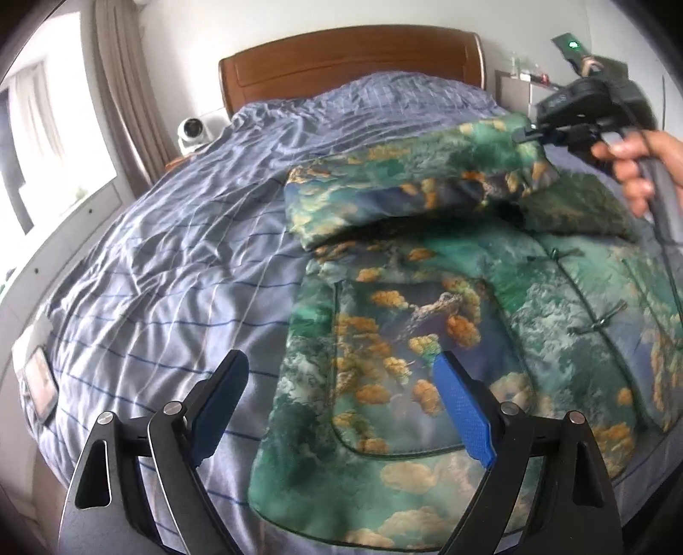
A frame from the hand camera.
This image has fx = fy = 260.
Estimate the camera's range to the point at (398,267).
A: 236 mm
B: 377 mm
A
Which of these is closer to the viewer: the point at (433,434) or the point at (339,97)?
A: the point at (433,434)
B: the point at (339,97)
A
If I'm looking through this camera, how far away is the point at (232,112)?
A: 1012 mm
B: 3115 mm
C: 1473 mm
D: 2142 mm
C
